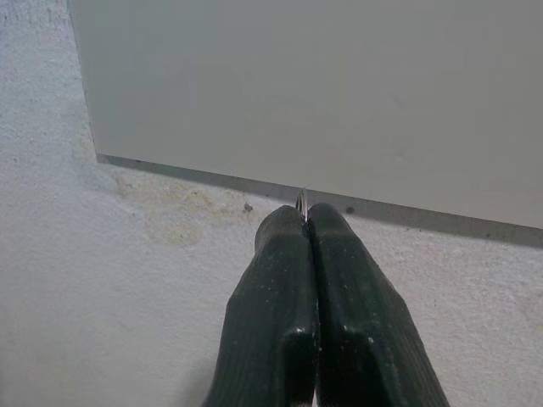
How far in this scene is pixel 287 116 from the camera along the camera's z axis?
13.6 centimetres

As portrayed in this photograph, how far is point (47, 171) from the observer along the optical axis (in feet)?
0.681

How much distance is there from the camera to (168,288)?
216 millimetres

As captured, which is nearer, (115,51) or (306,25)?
(306,25)

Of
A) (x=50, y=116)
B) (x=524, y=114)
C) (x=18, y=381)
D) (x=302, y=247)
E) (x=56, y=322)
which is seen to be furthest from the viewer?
(x=18, y=381)

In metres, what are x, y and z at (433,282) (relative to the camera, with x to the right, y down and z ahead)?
(0.071, 0.037, 0.151)

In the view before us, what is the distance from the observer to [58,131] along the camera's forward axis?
0.189 m

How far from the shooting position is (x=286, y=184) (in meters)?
0.151

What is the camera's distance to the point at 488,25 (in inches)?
4.03

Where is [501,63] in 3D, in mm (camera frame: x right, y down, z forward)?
(71, -42, 105)

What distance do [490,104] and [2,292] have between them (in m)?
0.373

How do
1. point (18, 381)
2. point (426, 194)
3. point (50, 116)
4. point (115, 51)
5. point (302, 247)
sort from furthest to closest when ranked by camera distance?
point (18, 381)
point (50, 116)
point (115, 51)
point (426, 194)
point (302, 247)

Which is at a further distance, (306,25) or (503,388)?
(503,388)

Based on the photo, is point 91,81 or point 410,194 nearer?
point 410,194

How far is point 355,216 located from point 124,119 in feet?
0.391

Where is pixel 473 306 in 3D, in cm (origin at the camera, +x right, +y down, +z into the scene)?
(8.8, 4.6, 14.9)

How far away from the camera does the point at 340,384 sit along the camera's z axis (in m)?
0.060

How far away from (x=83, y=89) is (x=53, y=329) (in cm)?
22.8

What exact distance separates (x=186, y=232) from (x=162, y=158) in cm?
4.3

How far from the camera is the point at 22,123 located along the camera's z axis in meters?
0.196

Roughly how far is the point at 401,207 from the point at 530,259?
0.051m

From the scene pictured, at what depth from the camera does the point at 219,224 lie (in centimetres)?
17.9

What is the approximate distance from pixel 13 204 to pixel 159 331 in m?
0.132
